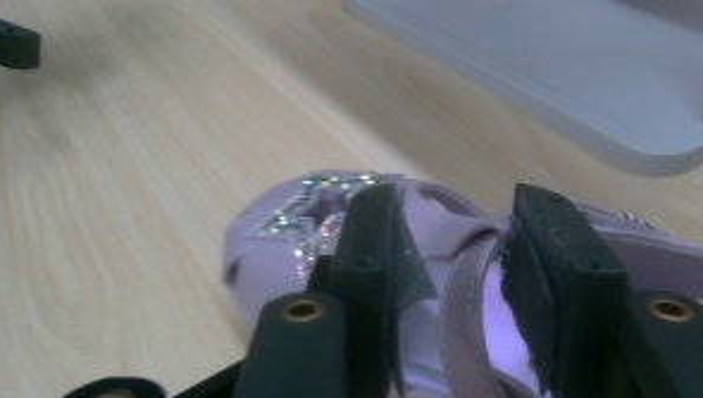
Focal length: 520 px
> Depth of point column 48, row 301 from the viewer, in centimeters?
~22.1 centimeters
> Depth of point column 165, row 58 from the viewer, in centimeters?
~32.8 centimeters
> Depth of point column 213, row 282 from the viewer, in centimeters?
~20.7 centimeters
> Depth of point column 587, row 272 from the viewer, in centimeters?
~7.0 centimeters
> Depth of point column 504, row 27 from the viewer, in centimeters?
~26.0 centimeters
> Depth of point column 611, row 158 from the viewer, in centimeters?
~19.9 centimeters
